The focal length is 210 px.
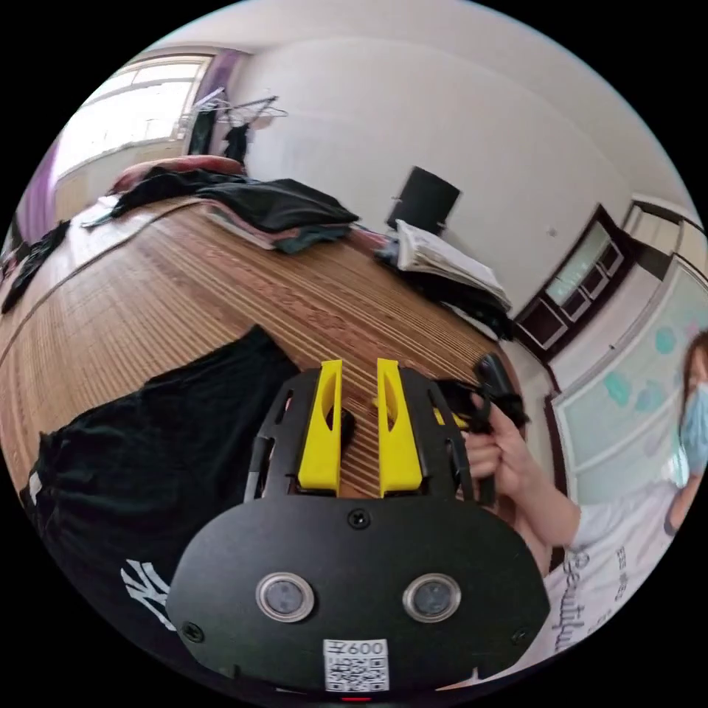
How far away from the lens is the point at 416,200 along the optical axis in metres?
1.77

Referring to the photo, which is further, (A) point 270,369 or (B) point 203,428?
(A) point 270,369

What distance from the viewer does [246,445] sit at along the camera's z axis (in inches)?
9.94

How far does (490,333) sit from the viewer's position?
683mm

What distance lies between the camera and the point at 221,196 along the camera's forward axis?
405mm

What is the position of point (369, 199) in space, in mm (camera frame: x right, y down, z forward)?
(119, -2101, 2228)

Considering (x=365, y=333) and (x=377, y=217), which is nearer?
(x=365, y=333)

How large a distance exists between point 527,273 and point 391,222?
2.04m

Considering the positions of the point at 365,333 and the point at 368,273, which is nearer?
the point at 365,333

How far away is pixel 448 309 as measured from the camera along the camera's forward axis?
0.68 metres

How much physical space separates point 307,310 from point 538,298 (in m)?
3.60

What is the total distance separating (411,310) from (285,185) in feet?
2.25

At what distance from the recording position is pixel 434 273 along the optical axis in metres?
0.60

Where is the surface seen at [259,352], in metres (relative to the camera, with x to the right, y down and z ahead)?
(-0.176, -0.016, 0.343)

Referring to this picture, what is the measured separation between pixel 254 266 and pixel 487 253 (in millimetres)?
2937

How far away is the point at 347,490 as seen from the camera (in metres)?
0.27

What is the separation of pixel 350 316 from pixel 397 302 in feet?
0.62

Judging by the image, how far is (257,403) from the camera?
0.962 ft

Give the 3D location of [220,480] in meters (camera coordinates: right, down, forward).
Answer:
(-0.181, 0.154, 0.209)

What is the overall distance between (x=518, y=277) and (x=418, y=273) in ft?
9.10

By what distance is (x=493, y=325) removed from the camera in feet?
2.21

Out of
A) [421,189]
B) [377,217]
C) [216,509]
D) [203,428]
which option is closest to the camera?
[216,509]

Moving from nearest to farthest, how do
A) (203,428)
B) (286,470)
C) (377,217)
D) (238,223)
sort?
(286,470) < (203,428) < (238,223) < (377,217)
